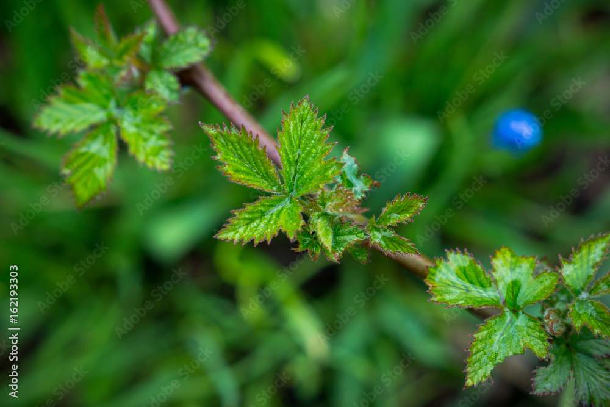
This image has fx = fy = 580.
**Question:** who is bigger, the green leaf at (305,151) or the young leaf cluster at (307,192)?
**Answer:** The young leaf cluster

